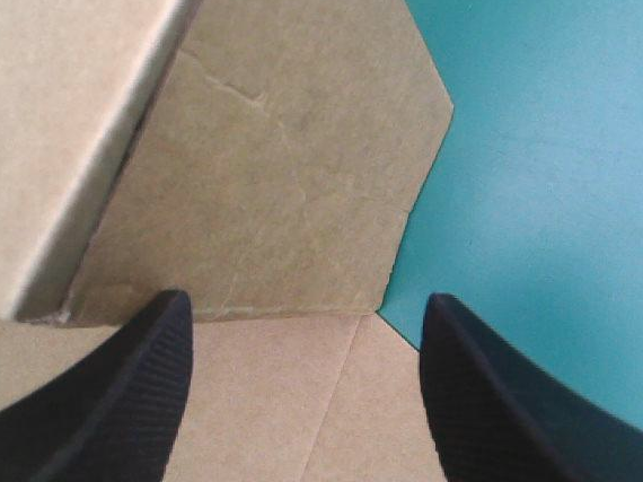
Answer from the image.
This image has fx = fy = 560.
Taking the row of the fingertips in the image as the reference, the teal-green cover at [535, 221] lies above it.
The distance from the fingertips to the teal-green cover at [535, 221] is 15.4 centimeters.
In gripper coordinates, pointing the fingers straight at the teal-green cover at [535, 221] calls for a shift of 9.8 centimeters to the right and 2.6 centimeters down.
